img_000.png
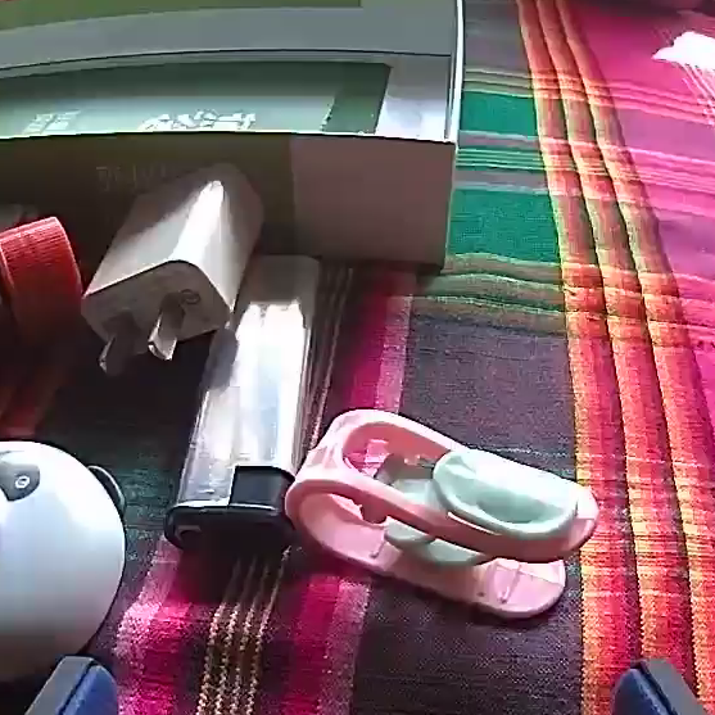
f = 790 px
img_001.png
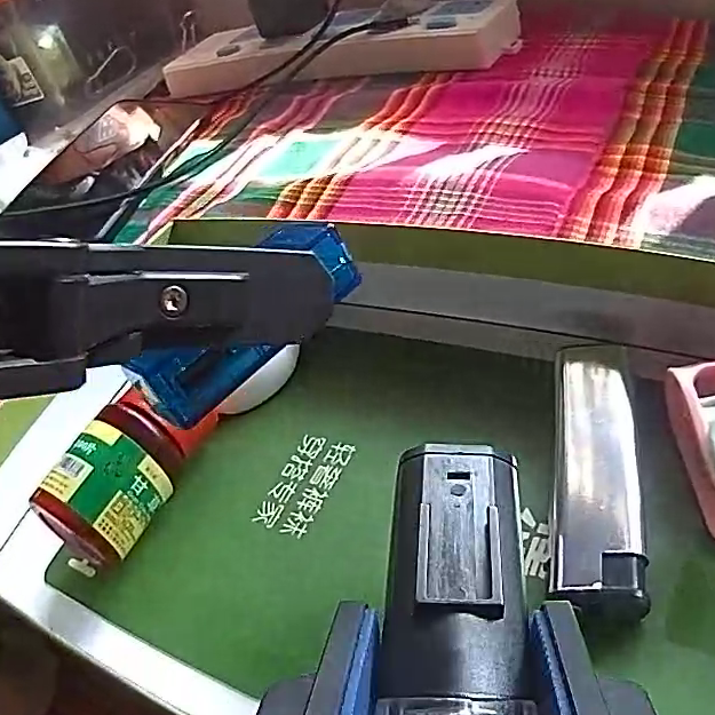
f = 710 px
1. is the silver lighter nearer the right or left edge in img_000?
left
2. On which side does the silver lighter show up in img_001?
right
